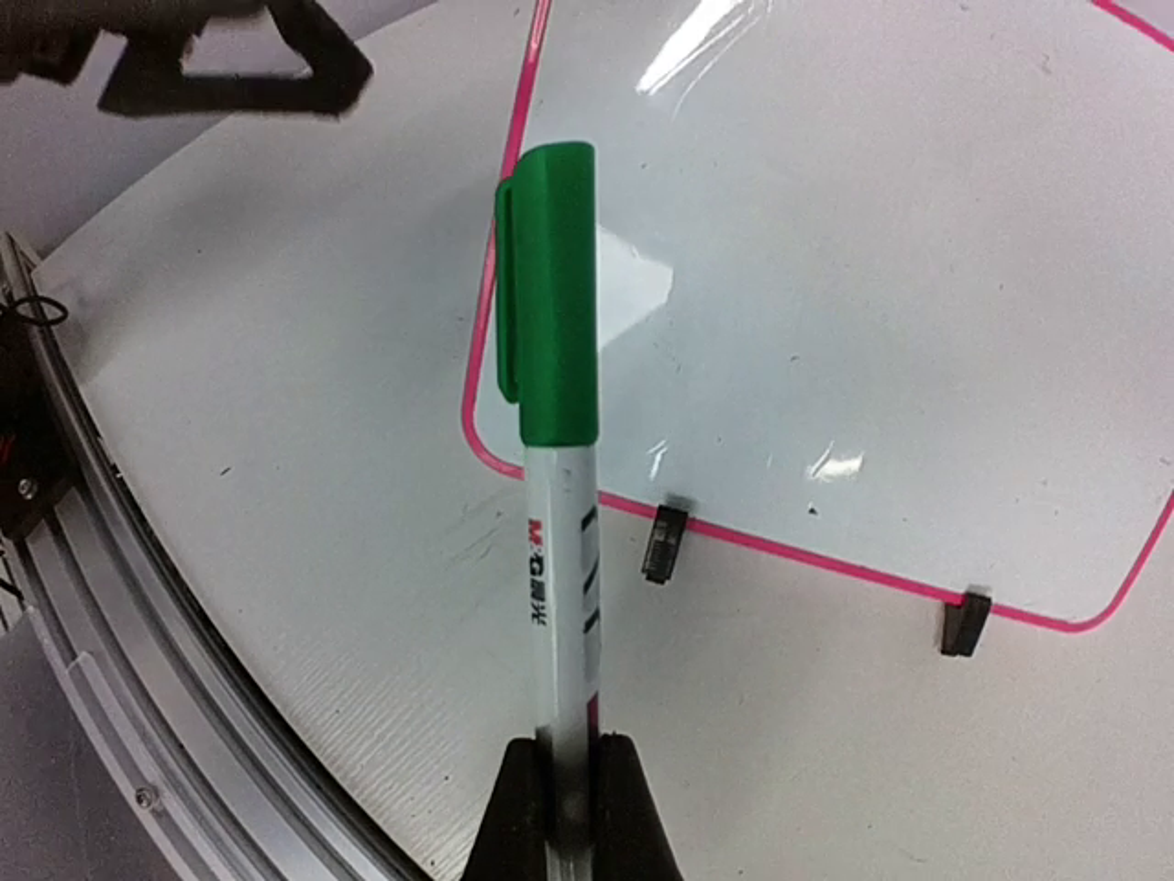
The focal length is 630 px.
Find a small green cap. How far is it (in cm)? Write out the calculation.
Location: (547, 358)
Endpoints: (543, 147), (549, 447)
Span in the image = √((549 - 543)² + (447 - 147)²) = 300 px
Real span ≈ 4.1 cm
Depth = focal length · real span / span in the image = 630 · 4.1 / 300 = 8.6 cm
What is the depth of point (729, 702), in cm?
26.5
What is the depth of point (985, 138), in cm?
18.6
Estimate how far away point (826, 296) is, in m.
0.23
